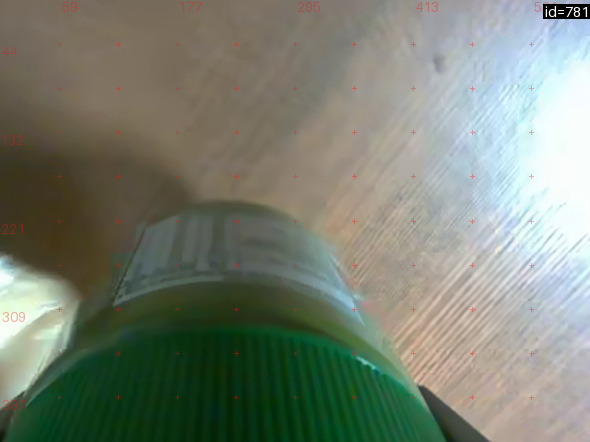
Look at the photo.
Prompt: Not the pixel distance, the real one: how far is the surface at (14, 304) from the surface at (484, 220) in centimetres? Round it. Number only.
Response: 15

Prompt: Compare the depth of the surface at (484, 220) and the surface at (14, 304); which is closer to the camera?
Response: surface at (14, 304)

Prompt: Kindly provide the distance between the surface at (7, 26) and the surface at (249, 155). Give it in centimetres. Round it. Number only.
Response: 9

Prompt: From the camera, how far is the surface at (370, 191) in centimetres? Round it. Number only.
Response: 17

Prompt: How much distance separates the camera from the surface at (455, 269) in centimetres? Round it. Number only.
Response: 18

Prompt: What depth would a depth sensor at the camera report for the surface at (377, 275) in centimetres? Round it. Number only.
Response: 18

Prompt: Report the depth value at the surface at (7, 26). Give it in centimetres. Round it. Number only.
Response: 14

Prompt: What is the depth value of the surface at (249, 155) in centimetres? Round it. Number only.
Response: 16

